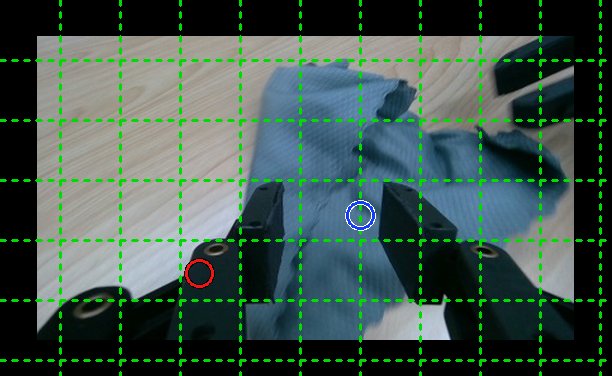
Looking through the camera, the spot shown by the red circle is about 0.06 metres away.
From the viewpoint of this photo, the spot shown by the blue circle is 0.16 metres away.
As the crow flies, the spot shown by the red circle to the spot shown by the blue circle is 0.11 metres.
